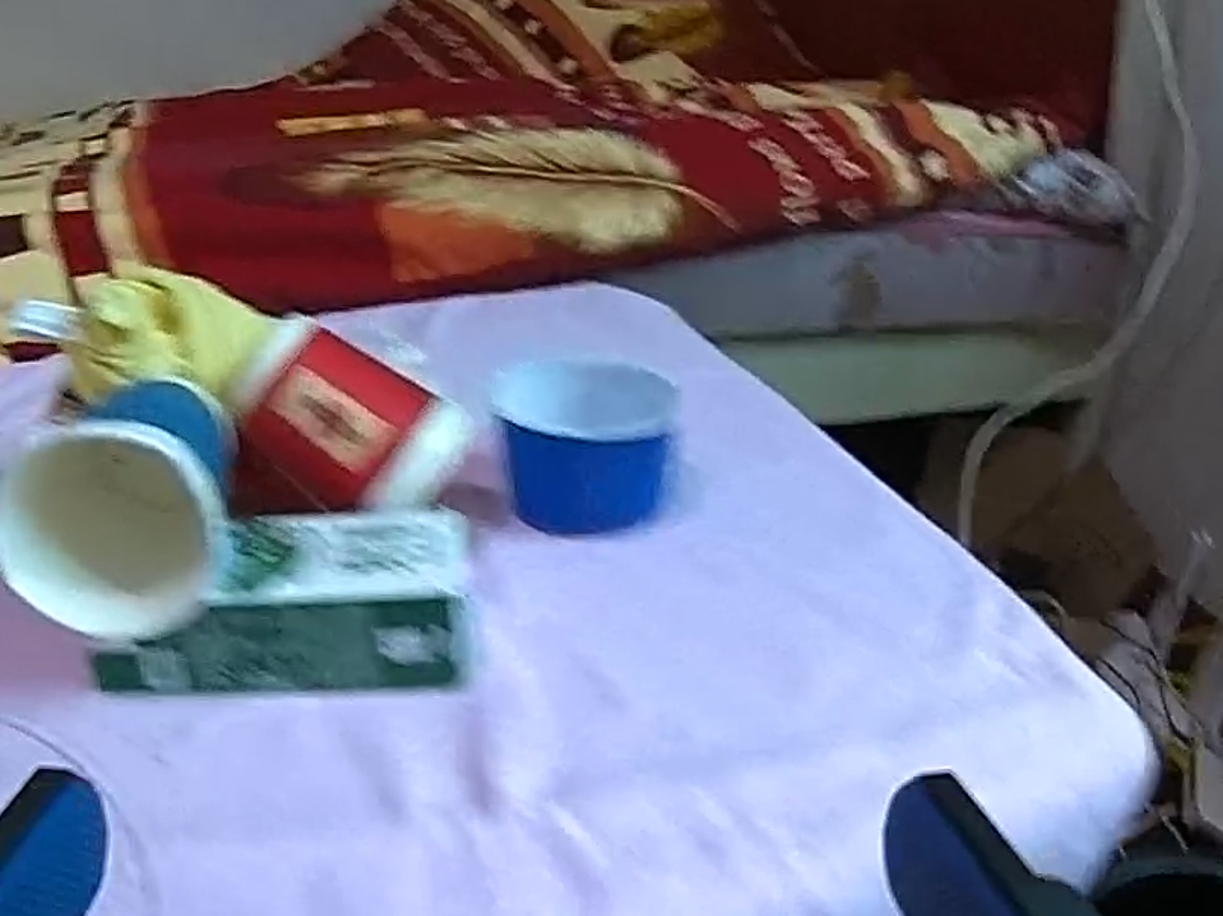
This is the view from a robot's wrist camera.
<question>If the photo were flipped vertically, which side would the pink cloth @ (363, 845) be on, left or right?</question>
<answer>left</answer>
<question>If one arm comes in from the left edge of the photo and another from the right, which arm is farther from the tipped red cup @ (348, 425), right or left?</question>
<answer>right</answer>
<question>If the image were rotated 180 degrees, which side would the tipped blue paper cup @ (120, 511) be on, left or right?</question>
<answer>right</answer>
